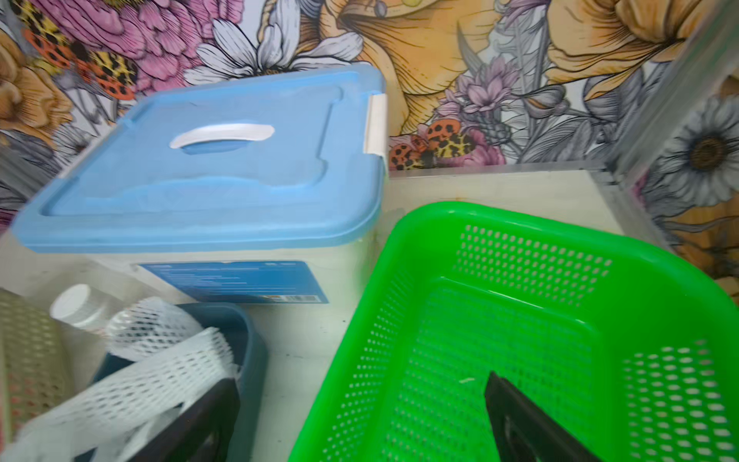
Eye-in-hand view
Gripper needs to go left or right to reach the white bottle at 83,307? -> left
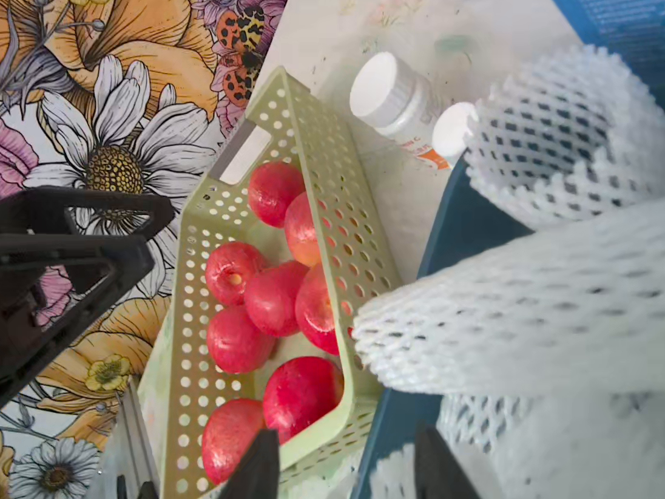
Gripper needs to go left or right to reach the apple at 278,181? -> left
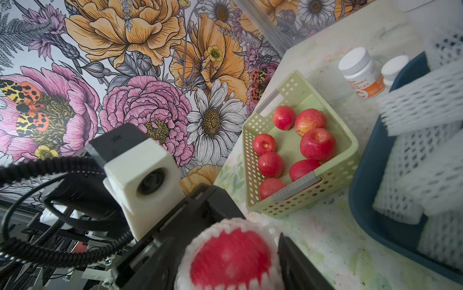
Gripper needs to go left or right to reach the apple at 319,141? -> right
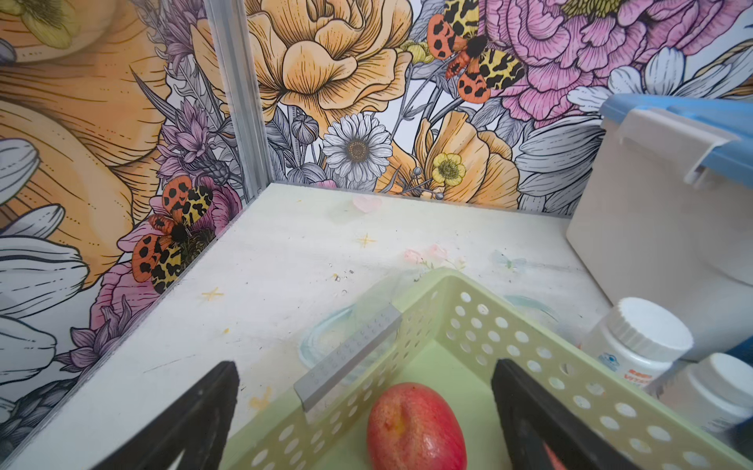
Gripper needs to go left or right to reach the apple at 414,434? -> right
